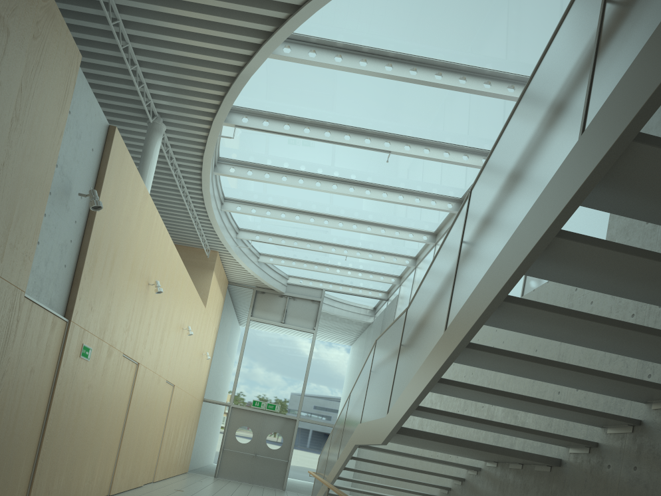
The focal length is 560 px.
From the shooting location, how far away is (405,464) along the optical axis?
980 cm

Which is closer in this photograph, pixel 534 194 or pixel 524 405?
pixel 534 194

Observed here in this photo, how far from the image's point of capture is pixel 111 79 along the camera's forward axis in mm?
7873

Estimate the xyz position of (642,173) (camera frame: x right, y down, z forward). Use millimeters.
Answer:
(1165, -262, 2287)

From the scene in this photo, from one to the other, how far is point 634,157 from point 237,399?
48.8 ft

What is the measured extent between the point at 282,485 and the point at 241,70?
11685mm

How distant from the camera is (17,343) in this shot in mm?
4676

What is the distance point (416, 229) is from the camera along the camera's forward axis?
12412mm

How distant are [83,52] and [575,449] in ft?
22.6

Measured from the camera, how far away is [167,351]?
33.3 feet

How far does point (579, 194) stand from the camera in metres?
2.27

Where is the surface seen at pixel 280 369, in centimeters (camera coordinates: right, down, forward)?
(-147, 344, 1626)

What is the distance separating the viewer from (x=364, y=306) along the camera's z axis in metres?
17.1

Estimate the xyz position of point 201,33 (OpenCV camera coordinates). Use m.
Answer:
(-1.37, -2.18, 6.92)

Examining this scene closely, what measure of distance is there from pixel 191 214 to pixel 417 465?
642 centimetres

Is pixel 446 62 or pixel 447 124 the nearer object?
pixel 446 62

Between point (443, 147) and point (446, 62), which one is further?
point (443, 147)

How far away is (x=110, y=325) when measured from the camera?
22.5ft

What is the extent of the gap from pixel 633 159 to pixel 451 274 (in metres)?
1.74

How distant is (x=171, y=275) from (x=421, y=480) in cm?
537

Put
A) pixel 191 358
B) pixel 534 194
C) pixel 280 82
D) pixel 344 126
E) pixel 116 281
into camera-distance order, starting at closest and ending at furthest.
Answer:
pixel 534 194, pixel 116 281, pixel 280 82, pixel 344 126, pixel 191 358

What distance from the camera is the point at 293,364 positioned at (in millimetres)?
16351

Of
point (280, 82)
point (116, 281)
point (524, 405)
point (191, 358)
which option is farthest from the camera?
point (191, 358)
